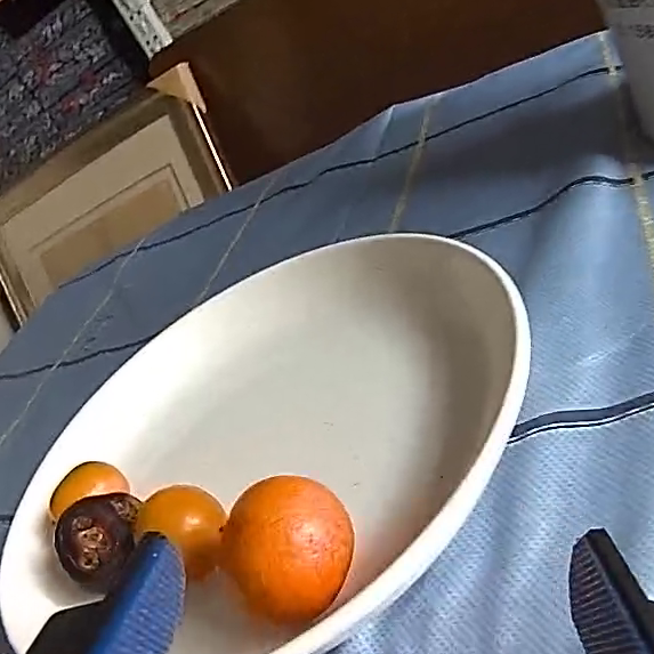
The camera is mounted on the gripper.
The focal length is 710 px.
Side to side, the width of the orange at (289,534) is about 39 mm.
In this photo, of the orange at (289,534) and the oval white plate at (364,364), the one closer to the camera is the orange.
